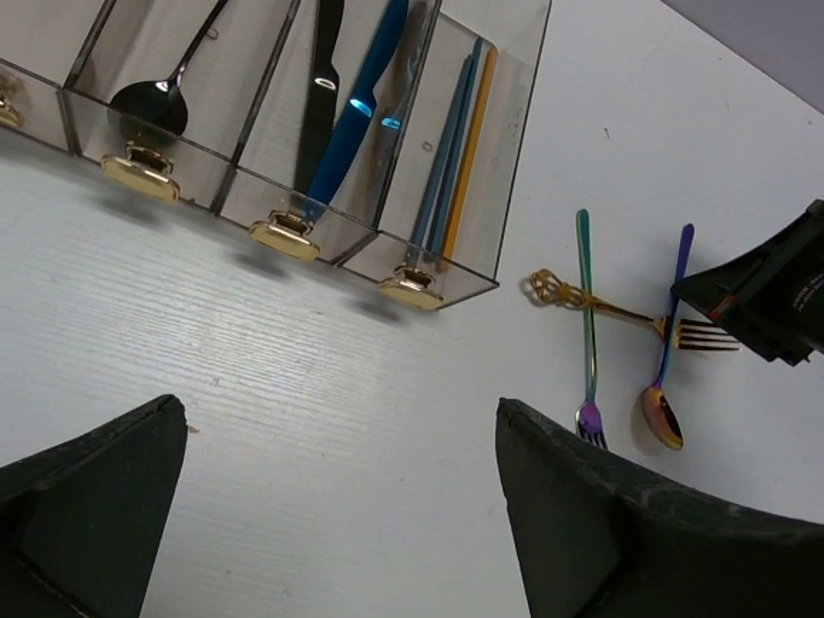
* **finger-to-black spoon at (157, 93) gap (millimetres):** 251
